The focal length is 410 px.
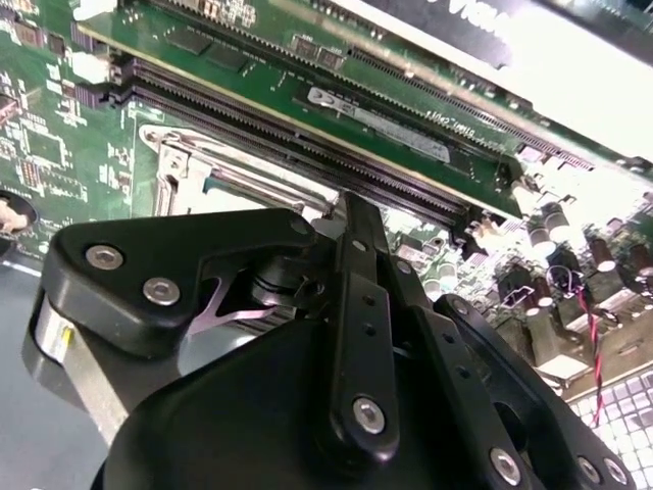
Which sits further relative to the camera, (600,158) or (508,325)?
(508,325)

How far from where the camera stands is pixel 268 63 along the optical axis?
124 mm

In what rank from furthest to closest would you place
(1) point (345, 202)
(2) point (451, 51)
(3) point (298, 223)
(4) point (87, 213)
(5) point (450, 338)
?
(4) point (87, 213) > (1) point (345, 202) > (3) point (298, 223) > (5) point (450, 338) > (2) point (451, 51)

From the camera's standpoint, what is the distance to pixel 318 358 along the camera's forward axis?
0.078 meters

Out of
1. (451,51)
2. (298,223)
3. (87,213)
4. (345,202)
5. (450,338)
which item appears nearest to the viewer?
(451,51)

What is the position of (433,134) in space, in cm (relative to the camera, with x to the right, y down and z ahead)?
(3.6, -3.6, 13.3)

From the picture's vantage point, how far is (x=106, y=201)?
18.9cm

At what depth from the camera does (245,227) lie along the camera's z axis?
102 mm

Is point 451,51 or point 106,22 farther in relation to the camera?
point 106,22

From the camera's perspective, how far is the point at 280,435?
6.1 centimetres

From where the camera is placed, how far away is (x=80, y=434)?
0.191m

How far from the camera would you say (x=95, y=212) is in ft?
0.642

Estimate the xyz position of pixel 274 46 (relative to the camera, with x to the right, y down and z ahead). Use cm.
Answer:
(-1.6, -6.3, 12.9)

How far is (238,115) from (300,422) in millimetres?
115

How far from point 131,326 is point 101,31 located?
0.266ft

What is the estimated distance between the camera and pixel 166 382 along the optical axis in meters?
0.069

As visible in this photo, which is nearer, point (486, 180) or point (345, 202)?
point (486, 180)

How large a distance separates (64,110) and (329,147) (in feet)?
0.348

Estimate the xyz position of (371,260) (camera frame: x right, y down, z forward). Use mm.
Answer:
(14, 5, 119)

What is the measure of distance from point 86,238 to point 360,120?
0.264 feet

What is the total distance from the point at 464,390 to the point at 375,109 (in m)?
0.089

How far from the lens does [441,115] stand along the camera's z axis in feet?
0.447

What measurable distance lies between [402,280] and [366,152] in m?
0.038
